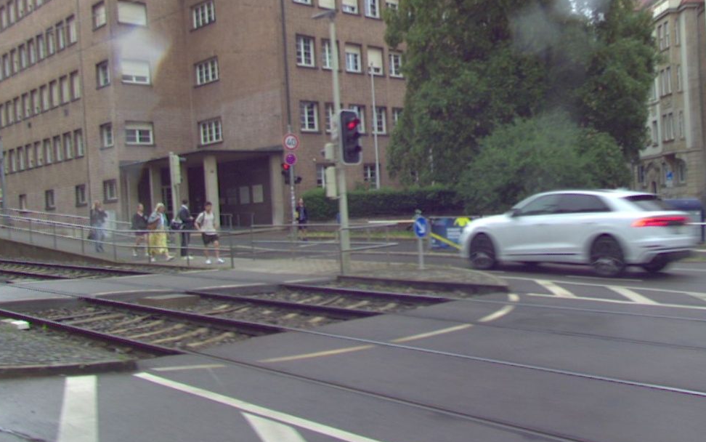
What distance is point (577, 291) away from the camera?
10.6m

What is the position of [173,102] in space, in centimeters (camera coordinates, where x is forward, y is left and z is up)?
(4347, 1048, 674)

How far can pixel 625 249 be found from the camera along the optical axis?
12.7 metres

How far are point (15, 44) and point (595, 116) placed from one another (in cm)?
4313

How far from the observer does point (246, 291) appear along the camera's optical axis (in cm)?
1391

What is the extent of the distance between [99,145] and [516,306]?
37.5 metres

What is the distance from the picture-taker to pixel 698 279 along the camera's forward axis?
11.9 metres

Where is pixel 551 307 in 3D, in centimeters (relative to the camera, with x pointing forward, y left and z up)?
(946, -265, -112)

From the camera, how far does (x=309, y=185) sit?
3854 cm

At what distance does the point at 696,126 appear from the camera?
52.8 m

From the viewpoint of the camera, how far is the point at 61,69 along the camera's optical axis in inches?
1829

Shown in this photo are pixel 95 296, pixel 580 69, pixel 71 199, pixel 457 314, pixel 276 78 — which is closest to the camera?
pixel 457 314

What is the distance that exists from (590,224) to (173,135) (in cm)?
3400

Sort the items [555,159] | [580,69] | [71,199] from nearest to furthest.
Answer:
[555,159]
[580,69]
[71,199]

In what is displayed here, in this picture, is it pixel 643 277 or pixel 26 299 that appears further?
pixel 26 299

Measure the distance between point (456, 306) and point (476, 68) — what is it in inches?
647

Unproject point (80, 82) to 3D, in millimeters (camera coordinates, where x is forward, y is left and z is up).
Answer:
(44366, 16039, 7992)

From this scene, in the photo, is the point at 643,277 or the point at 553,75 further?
the point at 553,75

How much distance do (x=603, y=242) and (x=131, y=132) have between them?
42157 mm

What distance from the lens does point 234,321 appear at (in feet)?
33.4

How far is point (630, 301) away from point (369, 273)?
17.5ft

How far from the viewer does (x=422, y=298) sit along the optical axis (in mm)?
11509
